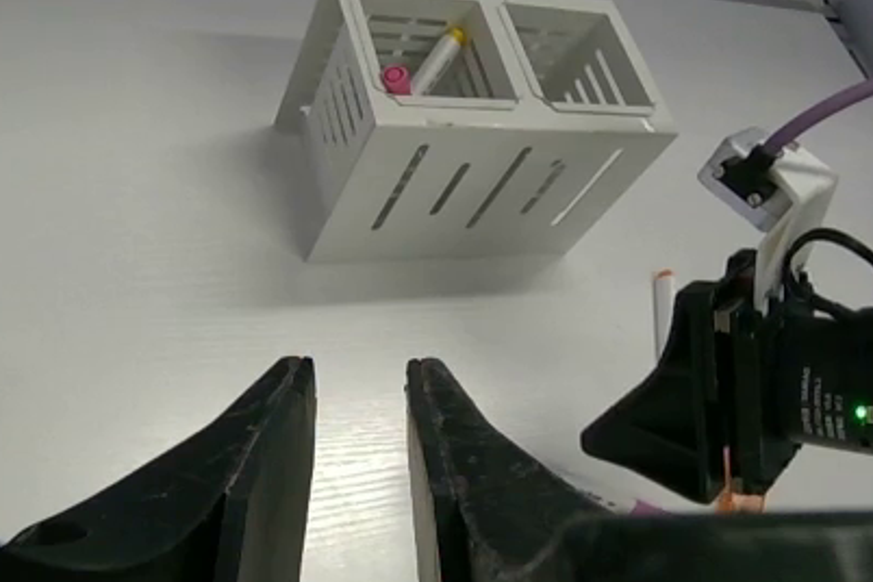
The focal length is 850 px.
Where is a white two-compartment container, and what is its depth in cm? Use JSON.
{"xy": [546, 120], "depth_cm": 44.2}
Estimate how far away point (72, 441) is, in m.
0.40
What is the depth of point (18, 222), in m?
0.45
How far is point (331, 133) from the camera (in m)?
0.48
